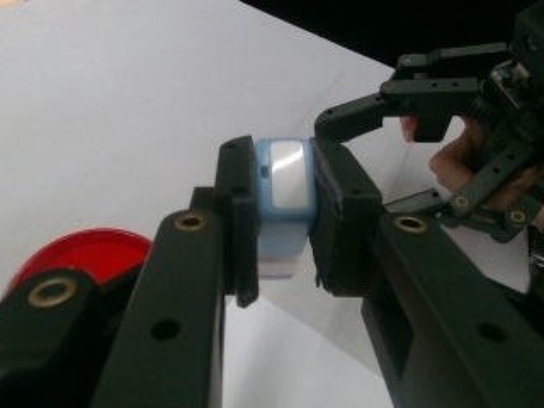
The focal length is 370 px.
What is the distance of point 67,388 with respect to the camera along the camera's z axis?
51mm

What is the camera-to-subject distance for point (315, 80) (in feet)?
1.223

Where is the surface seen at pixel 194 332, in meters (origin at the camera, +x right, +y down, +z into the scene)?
(-0.011, 0.018, 0.051)

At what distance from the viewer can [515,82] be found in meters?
0.189

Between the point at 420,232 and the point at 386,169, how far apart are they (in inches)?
9.51

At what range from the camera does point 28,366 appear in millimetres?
44

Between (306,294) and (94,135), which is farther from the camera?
(94,135)

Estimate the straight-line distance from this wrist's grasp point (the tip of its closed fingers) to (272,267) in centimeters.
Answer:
2.9

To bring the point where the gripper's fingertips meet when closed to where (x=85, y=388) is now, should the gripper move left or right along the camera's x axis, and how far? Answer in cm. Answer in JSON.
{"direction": "left", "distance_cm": 2.9}

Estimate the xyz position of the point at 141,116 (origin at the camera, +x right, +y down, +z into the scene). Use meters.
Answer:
(-0.100, -0.067, 0.278)

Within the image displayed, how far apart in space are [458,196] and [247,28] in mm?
329

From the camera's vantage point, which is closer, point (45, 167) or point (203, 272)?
point (203, 272)

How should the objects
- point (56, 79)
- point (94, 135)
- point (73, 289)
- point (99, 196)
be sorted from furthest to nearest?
point (56, 79) > point (94, 135) > point (99, 196) > point (73, 289)

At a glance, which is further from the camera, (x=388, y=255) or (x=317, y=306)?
(x=317, y=306)

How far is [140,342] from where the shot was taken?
0.049 metres

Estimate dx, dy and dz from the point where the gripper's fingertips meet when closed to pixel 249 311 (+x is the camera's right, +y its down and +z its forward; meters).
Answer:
(-0.012, 0.062, 0.089)

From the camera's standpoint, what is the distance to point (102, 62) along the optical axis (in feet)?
1.016

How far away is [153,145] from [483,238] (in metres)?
0.252

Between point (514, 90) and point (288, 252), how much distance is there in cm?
15.4

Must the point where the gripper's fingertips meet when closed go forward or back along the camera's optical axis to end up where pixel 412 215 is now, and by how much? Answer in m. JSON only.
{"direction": "back", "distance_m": 0.026}

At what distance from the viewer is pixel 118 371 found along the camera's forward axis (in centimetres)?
4.5

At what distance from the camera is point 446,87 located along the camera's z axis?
19.9 centimetres

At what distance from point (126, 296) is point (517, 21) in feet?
0.675

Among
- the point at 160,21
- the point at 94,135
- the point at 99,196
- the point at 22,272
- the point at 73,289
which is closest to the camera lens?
the point at 73,289

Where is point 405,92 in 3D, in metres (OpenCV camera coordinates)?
(0.071, -0.060, 0.201)

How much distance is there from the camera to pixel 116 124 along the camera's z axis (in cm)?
26.4

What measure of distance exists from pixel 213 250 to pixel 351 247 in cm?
3.5
